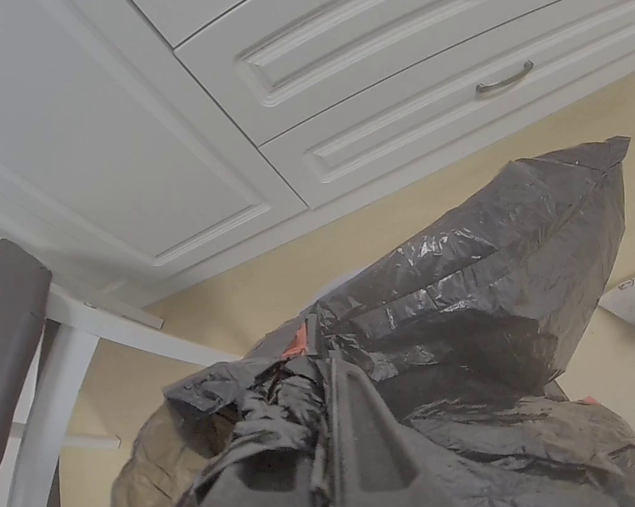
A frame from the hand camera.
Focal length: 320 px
<question>If I'm looking through this camera, how far away is the spot at pixel x=110, y=198?</question>
<answer>The spot at pixel x=110, y=198 sits about 466 millimetres away.</answer>
<question>The spot at pixel x=172, y=342 is how far from the camera?</question>
<answer>378 millimetres from the camera.</answer>
<question>Straight-line distance, the spot at pixel x=475, y=104 to the spot at pixel x=172, y=342?</question>
<answer>I get 576 millimetres.</answer>
<question>If I drew a straight line from the spot at pixel x=55, y=34 to the spot at pixel x=110, y=198, how long would it be?</question>
<answer>It's about 275 millimetres.</answer>
<question>Looking at this photo, what's the depth of the spot at pixel x=99, y=436?</question>
<answer>638 millimetres, roughly.</answer>
<question>How far apart are the spot at pixel x=99, y=436 and the spot at pixel x=165, y=66 in real space, point to point?</question>
<answer>Approximately 822 millimetres.</answer>
